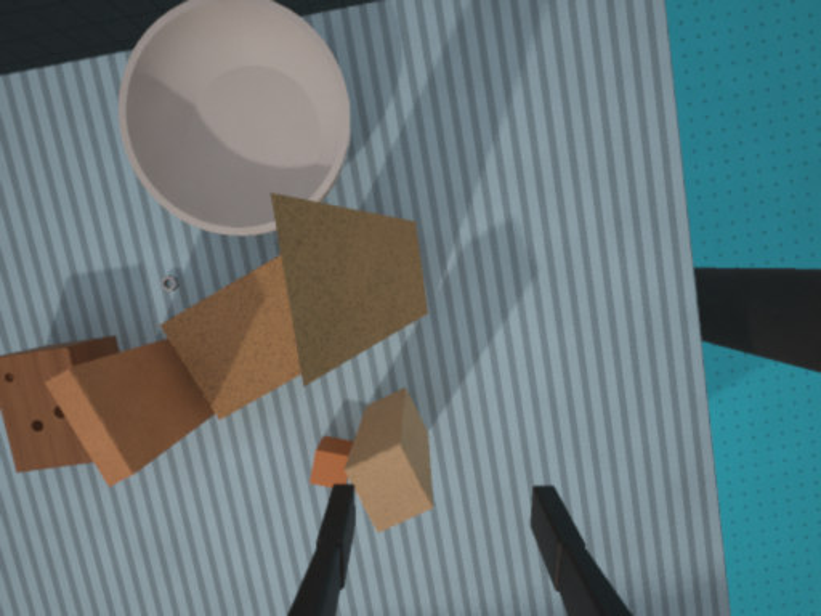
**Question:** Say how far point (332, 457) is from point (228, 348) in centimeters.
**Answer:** 10.2

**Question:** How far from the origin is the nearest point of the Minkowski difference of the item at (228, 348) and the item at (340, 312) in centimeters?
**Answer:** 2.0

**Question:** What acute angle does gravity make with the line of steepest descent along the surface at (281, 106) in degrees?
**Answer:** 90

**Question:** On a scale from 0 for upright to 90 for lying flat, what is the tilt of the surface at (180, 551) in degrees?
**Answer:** 90

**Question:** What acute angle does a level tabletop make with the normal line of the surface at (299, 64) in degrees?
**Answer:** 50

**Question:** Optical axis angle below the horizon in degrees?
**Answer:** 84

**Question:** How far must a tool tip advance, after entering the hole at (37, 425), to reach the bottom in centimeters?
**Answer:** 0.6

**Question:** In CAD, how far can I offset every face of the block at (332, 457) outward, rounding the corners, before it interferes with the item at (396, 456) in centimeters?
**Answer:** 1.9

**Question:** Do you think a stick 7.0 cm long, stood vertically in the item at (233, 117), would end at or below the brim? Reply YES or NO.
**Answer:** NO

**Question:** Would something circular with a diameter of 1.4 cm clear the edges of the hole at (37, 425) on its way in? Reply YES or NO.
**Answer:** NO

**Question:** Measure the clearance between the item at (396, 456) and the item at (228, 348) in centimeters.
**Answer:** 4.5

